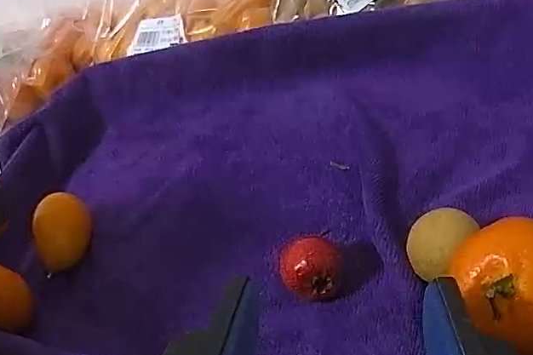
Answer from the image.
The yellow fruit at <432, 240>, when compared with the purple towel at <214, 151> in the photo, sits on the right.
Against the purple towel at <214, 151>, in depth from the camera, the red fruit at <309, 263> is closer.
In terms of distance from the viewer, the yellow fruit at <432, 240> is, compared with the purple towel at <214, 151>, closer.
Vertical direction of the purple towel at <214, 151> from the red fruit at <309, 263> in the frame: up
the on-screen vertical direction for getting the yellow fruit at <432, 240> to the purple towel at <214, 151> is up
Horizontal move in the image needed to bring the yellow fruit at <432, 240> to the red fruit at <309, 263>: left.
